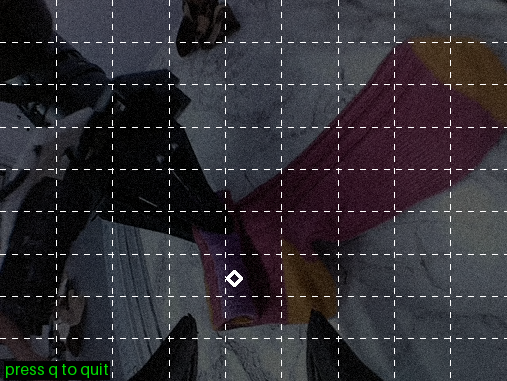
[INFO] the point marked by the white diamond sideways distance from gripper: 8 millimeters to the left
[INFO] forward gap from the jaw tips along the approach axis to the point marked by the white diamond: 47 millimeters
